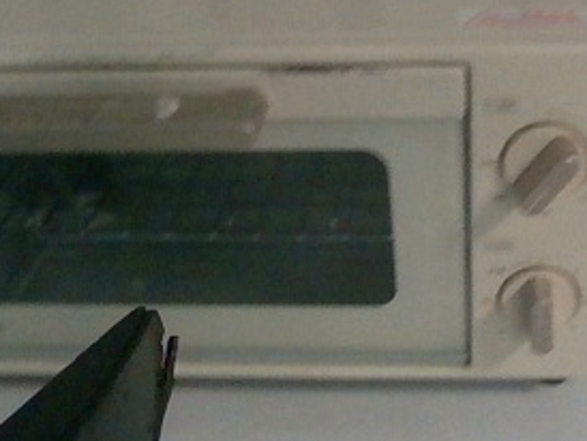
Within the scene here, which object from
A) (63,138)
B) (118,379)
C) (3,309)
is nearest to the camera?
(118,379)

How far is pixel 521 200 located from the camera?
0.340m

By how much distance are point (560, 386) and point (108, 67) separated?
279 millimetres

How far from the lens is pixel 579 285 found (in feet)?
1.231

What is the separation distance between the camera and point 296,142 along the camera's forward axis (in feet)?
1.165

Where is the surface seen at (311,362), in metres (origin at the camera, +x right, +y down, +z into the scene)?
(0.010, 0.069, 0.432)

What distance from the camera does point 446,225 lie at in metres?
0.371

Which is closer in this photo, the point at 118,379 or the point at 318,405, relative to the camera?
the point at 118,379

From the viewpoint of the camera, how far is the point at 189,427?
456 millimetres

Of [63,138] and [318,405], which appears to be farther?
[318,405]

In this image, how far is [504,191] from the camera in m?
0.352

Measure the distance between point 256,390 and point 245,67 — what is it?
7.92 inches

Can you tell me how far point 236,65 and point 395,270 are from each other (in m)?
0.122

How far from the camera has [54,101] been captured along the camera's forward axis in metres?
0.348

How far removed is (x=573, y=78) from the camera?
1.042 ft

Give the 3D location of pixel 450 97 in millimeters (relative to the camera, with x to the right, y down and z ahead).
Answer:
(62, -48, 330)

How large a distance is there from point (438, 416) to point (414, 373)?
35mm

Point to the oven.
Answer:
(211, 155)
